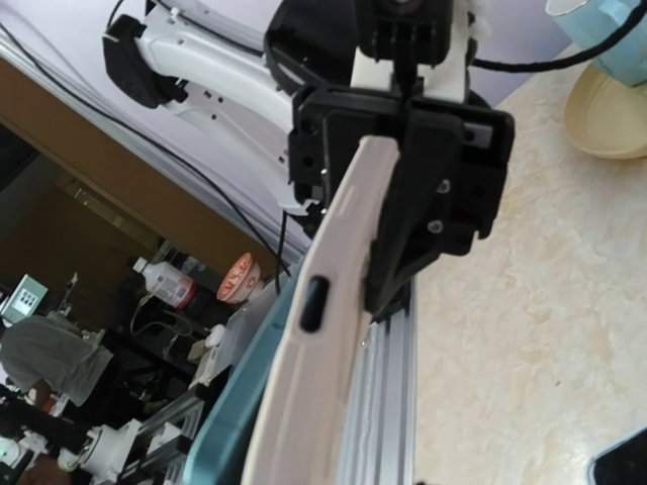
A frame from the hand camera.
Input: How much distance separates the camera from the light blue cup @ (x=621, y=63) in cm?
Output: about 42.8 cm
Input: which is nearer, the spot at pixel (x=271, y=429) or the spot at pixel (x=400, y=464)
Output: the spot at pixel (x=271, y=429)
Input: Give the depth of the spot at pixel (x=290, y=437) relative to the camera. Report lengths in cm.
Output: about 9.3 cm
Input: the spot at pixel (x=405, y=133) or the spot at pixel (x=139, y=211) nearer to camera
Output: the spot at pixel (x=405, y=133)
Input: Please tell me the depth of the spot at pixel (x=213, y=238) as seen from the camera. Report lengths in cm.
Output: about 183.3 cm
Input: I need the actual distance from the spot at pixel (x=400, y=464) to the light blue cup @ (x=621, y=63), not the on-screen one. Report lengths in cm.
Output: about 42.0 cm
Input: Looking at this photo, what's the depth of the spot at pixel (x=15, y=374) in cm?
Output: about 246.3 cm
